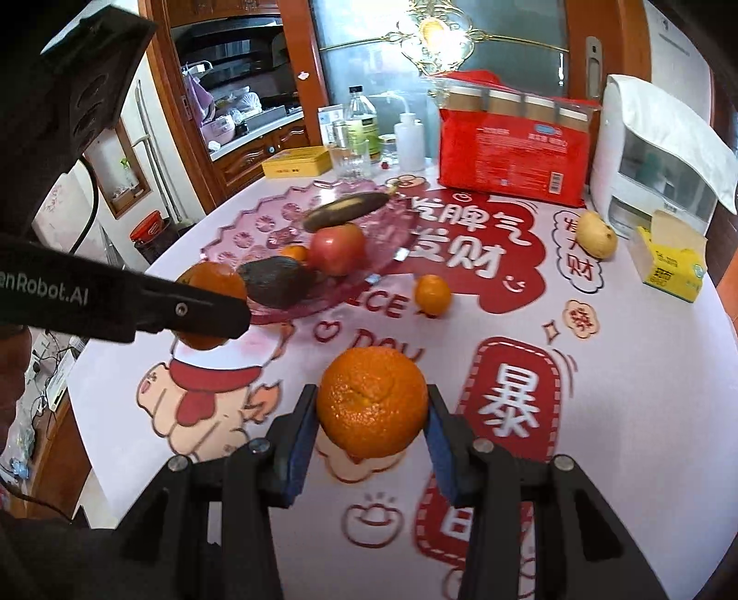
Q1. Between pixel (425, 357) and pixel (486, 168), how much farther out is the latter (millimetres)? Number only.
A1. 147

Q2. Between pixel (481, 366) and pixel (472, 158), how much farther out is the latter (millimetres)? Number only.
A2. 160

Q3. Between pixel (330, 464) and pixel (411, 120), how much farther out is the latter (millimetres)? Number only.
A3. 260

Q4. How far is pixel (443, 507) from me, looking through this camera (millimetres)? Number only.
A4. 171

